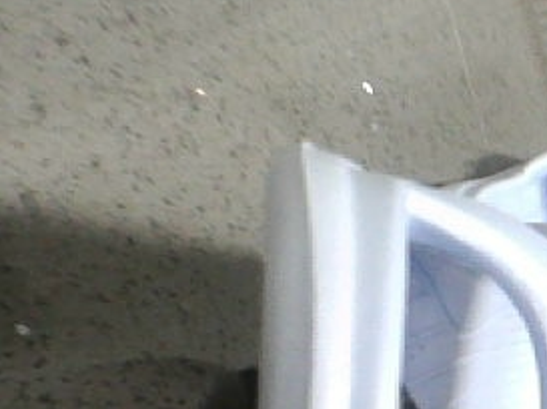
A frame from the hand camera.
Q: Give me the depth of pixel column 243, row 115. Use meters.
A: about 0.332 meters
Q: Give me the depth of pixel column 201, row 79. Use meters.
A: about 0.320 meters
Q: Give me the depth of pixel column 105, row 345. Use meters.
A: about 0.253 meters
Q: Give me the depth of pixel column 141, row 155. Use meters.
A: about 0.286 meters
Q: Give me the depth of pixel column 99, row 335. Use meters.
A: about 0.252 meters
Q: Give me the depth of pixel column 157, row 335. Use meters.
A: about 0.268 meters
